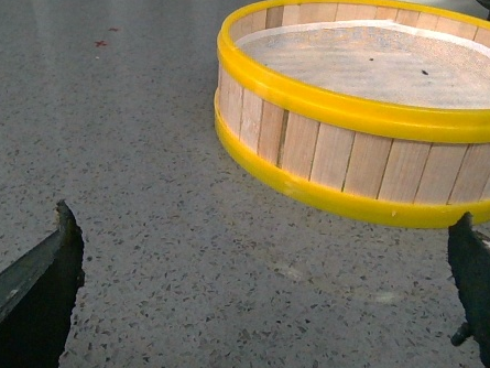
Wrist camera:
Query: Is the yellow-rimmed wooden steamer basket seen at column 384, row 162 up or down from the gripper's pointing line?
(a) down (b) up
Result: (a) down
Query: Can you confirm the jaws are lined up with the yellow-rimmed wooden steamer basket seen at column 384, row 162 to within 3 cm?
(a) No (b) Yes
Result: (a) No
